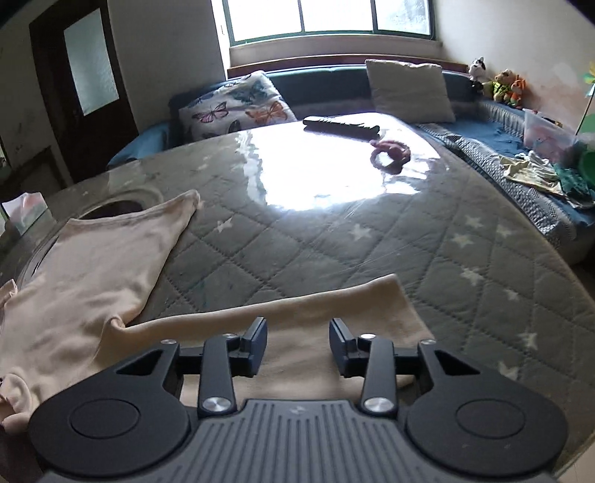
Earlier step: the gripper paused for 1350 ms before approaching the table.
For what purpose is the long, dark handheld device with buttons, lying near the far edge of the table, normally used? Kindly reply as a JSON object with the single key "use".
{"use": "operating an electronic device, such as a television, from a distance"}
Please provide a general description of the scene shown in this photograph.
A black two-fingered gripper faces a table draped with a grey quilted cover patterned with pale stars, on which a beige garment is spread out. A dark remote control and a dark reddish, ring-like object lie towards the far side of the table. Behind it are blue seating with cushions, a bright window, a dark wooden door and some soft toys.
Could you estimate how far the dark remote control seen at column 339, row 126 is from the camera? I need it in millimetres.
493 millimeters
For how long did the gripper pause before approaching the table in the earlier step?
The gripper paused for 1350 ms.
What's the distance to the plain cushion seen at column 409, row 89 from the camera position? I need it in millimetres.
1506 millimeters
How much distance separates the camera from the surface at column 140, row 339? I need it in millimetres.
167 millimeters
How much distance separates the camera from the surface at column 469, row 112? I need it in millimetres.
1621 millimeters
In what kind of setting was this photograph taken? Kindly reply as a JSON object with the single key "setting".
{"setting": "indoor living area"}
